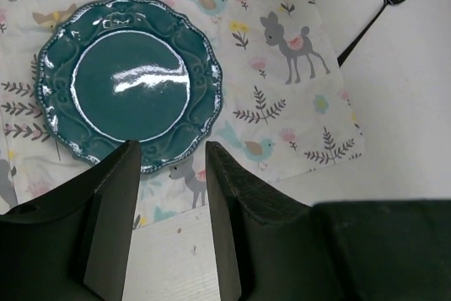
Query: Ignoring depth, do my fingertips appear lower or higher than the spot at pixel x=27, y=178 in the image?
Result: Higher.
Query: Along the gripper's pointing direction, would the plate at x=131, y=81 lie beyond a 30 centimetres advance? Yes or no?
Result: No.
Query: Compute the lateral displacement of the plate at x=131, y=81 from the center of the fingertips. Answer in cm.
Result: Left 5.4 centimetres.
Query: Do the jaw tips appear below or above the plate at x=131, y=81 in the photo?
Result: Below.
